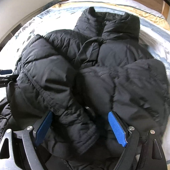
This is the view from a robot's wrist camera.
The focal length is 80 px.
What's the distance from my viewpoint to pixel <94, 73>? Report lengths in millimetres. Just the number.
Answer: 134
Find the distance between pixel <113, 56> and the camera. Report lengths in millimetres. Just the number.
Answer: 199
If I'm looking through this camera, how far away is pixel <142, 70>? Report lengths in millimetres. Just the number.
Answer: 130
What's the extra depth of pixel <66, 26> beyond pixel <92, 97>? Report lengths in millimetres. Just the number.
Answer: 257
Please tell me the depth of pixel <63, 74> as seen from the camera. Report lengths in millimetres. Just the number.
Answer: 116
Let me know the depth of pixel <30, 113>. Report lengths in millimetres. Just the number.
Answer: 117
